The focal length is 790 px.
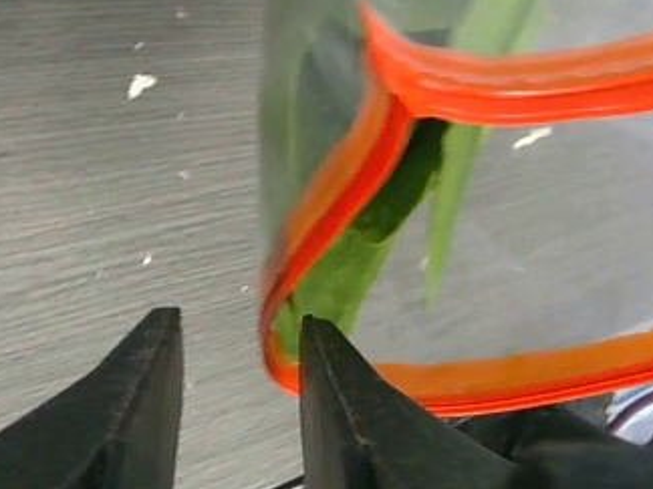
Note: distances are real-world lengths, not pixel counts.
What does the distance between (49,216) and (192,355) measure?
8.8 centimetres

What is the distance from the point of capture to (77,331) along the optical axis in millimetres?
270

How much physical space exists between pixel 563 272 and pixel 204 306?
0.24 metres

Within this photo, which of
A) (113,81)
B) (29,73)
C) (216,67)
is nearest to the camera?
(29,73)

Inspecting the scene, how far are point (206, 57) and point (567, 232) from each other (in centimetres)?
26.4

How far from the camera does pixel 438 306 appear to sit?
0.42 metres

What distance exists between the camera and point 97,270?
26.9 centimetres

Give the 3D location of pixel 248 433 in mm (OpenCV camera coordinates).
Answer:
(-35, 83, 348)

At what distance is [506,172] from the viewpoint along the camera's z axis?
0.42 metres

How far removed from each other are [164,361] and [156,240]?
0.17m

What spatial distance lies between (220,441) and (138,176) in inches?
5.09

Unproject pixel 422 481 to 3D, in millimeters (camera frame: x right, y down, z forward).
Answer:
(9, 22, 74)

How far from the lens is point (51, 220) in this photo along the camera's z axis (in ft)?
0.82

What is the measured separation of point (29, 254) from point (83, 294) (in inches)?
1.05

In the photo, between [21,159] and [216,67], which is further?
[216,67]

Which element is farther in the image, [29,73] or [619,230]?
[619,230]

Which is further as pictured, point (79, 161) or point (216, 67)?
point (216, 67)

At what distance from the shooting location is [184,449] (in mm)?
324

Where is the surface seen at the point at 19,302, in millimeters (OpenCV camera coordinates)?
(-101, 19, 252)

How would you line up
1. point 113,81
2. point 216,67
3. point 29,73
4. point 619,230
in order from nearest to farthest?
point 29,73, point 113,81, point 216,67, point 619,230

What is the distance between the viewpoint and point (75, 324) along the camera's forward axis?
0.27m

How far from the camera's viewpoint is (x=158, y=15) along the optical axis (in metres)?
0.25

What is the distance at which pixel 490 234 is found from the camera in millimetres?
432
